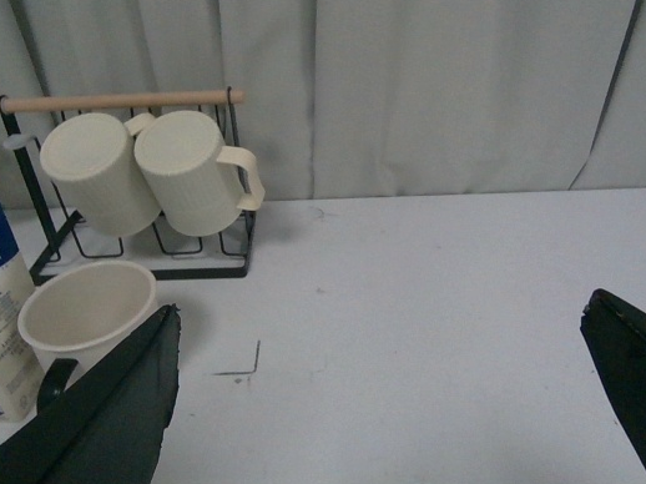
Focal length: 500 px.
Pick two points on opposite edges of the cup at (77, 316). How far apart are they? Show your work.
Physical size ≈ 9.3 cm
Edges: (35, 352), (138, 265)
Apparent size = √((138 - 35)² + (352 - 265)²) = 135 px
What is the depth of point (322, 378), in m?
0.402
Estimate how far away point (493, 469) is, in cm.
33.5
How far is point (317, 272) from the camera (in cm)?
51.7
